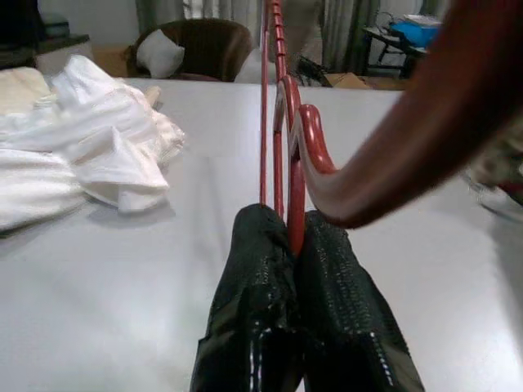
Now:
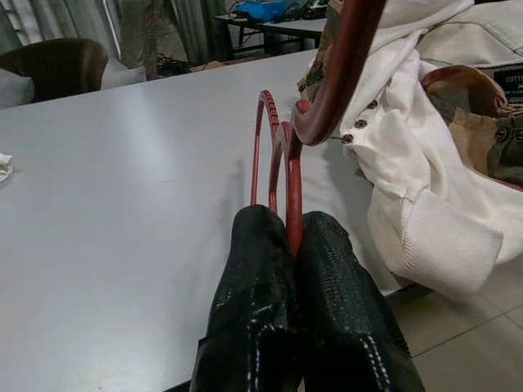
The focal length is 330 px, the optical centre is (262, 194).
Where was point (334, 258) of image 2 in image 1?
on the gripper
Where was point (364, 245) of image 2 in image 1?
out of view
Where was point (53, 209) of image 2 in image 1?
[219, 199]
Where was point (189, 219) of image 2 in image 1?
hidden
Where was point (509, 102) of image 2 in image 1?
out of view
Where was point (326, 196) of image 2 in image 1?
[504, 290]
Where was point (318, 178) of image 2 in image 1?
[492, 263]
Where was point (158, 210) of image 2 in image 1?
hidden
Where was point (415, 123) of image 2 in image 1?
out of view
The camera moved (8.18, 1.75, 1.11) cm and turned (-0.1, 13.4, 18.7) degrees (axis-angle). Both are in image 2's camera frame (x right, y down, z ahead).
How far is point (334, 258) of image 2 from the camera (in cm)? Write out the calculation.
Match in image 1: it moves with the camera, so can't triangulate
Depth: about 7.1 cm
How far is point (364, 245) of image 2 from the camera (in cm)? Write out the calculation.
Match in image 1: out of view, so can't triangulate
Depth: about 21.9 cm
